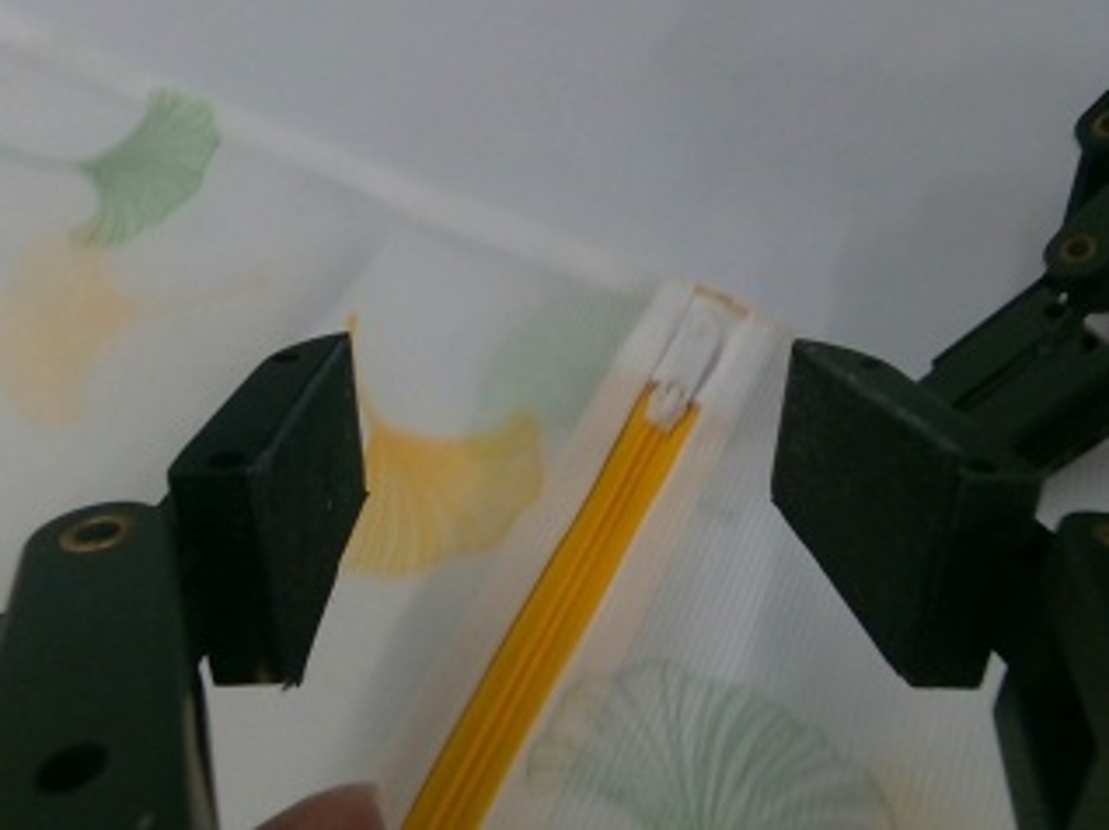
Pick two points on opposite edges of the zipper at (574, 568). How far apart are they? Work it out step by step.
True size ≈ 1.2 cm
Edges: (551, 555), (609, 587)
Size in pixels = √((609 − 551)² + (587 − 555)²) = 66 px
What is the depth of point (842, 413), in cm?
9.2
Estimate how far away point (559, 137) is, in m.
0.200
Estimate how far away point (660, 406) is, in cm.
15.7
